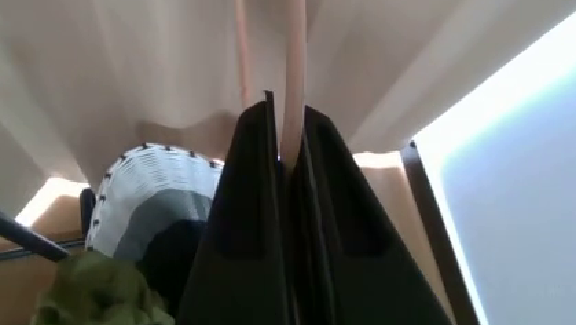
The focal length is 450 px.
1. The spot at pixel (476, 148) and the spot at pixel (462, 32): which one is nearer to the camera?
spot at pixel (462, 32)
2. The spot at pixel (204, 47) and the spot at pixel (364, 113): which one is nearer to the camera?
spot at pixel (204, 47)
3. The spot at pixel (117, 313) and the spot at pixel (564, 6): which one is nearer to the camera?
spot at pixel (117, 313)
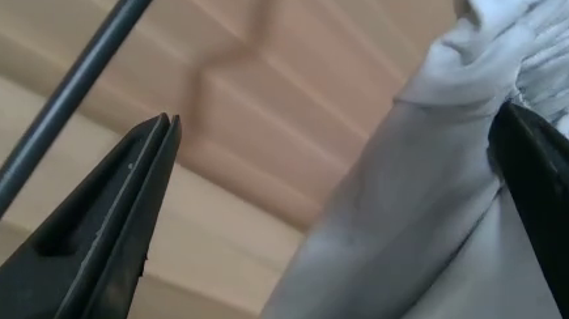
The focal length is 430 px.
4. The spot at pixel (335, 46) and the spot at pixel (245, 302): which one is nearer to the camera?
spot at pixel (335, 46)
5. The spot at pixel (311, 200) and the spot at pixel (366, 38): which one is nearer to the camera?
spot at pixel (366, 38)
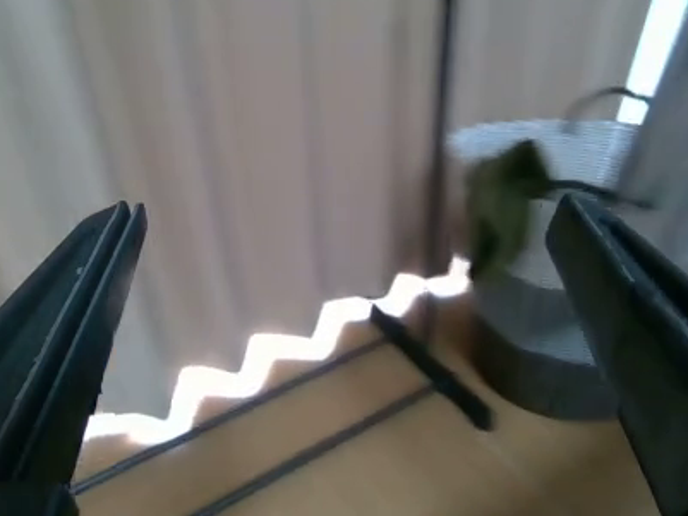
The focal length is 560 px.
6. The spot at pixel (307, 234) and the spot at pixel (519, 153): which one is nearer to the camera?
spot at pixel (519, 153)
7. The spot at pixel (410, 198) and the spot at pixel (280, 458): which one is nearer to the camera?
spot at pixel (280, 458)
